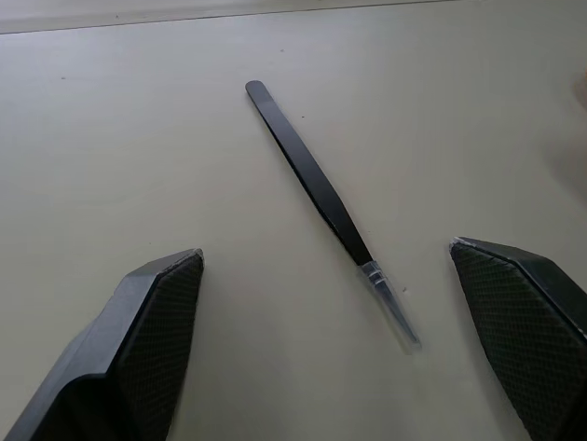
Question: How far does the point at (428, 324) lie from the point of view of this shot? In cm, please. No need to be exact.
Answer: 9 cm.

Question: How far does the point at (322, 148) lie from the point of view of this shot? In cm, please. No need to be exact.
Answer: 12 cm.

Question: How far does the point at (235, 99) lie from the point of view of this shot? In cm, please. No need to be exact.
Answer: 14 cm.

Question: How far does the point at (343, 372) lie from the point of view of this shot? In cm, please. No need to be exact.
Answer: 9 cm.

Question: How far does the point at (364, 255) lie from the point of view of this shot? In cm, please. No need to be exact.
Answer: 10 cm.

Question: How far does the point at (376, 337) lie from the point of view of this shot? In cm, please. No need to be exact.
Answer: 9 cm.

